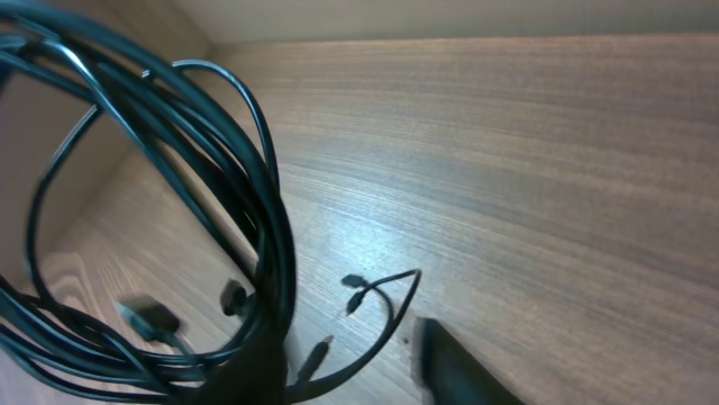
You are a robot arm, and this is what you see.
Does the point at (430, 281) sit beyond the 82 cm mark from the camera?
No.
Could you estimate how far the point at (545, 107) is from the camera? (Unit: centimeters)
Approximately 36.4 cm.
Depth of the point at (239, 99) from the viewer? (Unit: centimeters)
Approximately 68.8 cm.
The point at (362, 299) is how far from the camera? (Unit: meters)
Approximately 0.356 m.
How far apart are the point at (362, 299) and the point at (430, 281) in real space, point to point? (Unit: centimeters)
Approximately 7.0 cm.
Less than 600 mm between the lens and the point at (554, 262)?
Yes.
